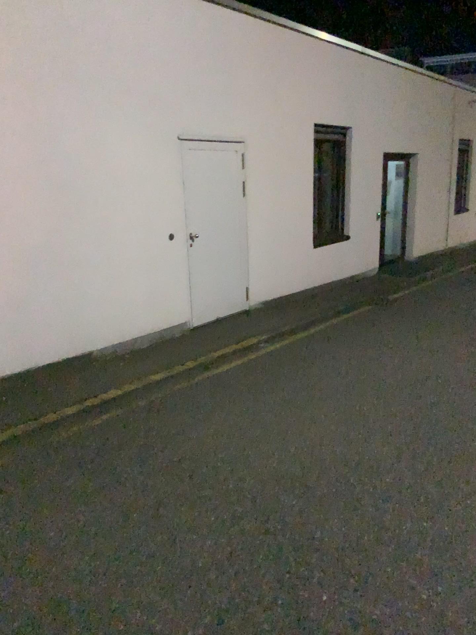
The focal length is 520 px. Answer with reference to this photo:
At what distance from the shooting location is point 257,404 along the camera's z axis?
4027 mm

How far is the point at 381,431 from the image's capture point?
136 inches

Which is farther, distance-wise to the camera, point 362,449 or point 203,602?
point 362,449

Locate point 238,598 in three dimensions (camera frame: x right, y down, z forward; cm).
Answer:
(0, 112, 205)

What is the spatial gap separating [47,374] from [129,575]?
2.75 m

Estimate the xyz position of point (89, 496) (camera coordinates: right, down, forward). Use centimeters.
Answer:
(-79, 100, 282)

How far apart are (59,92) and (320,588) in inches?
161

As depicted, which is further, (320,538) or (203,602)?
(320,538)

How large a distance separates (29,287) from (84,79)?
185 cm

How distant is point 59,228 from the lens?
14.6 ft

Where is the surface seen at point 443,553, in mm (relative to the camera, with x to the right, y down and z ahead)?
(894, 1049, 2268)

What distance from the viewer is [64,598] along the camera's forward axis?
208 cm

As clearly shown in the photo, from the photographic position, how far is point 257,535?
95.4 inches

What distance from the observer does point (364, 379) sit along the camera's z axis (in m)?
4.45

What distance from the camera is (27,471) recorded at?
3121mm

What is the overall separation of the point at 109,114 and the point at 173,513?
3612 millimetres

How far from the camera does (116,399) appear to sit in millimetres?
4230

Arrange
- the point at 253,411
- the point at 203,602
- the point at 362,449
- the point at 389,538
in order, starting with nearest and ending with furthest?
the point at 203,602 < the point at 389,538 < the point at 362,449 < the point at 253,411

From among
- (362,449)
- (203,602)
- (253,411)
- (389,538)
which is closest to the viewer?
(203,602)

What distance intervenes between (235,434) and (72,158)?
2723 mm

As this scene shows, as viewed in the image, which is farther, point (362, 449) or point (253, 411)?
point (253, 411)

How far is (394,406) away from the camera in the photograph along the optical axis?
3.84m

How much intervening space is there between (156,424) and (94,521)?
1178 mm
